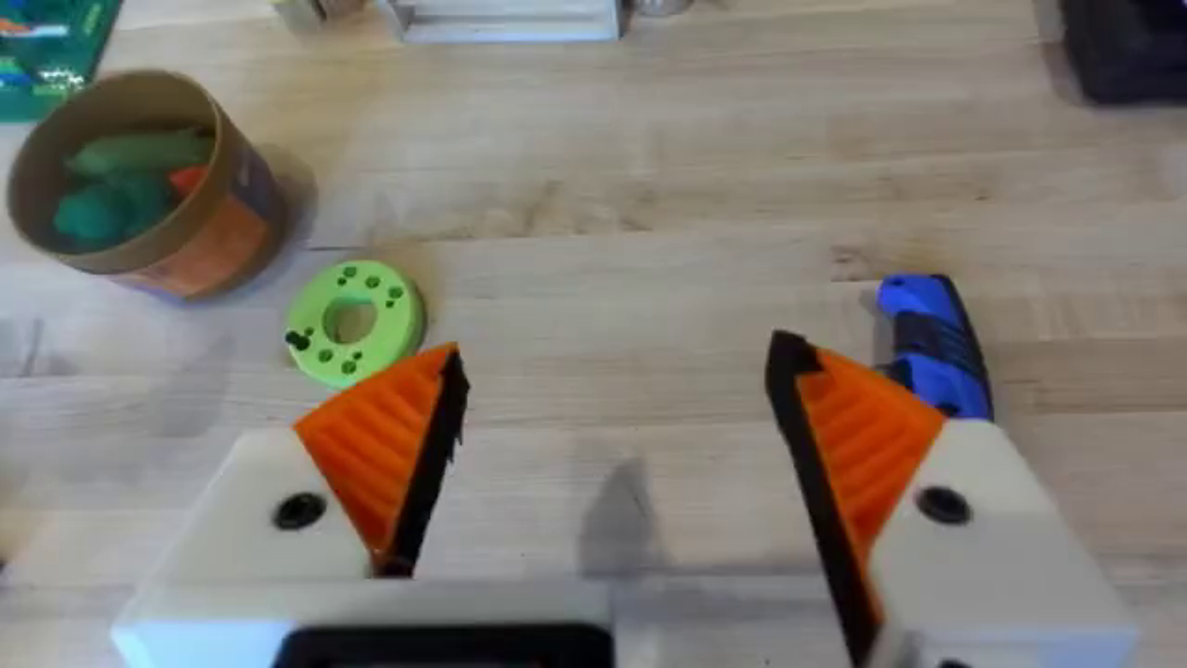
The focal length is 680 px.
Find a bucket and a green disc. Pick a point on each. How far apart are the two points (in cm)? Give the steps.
Bucket: pixel (208, 247), depth ≈ 43.7 cm
Green disc: pixel (357, 286), depth ≈ 46.2 cm
Offset across the image ≈ 9.0 cm
Depth offset = 46.2 - 43.7 = 2.5 cm
Distance = sqrt(offset across the image^2 + depth offset^2) = sqrt(9.0^2 + 2.5^2) = 9.3 cm
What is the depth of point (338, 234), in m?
0.504
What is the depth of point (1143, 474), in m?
0.389
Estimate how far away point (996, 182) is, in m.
0.464
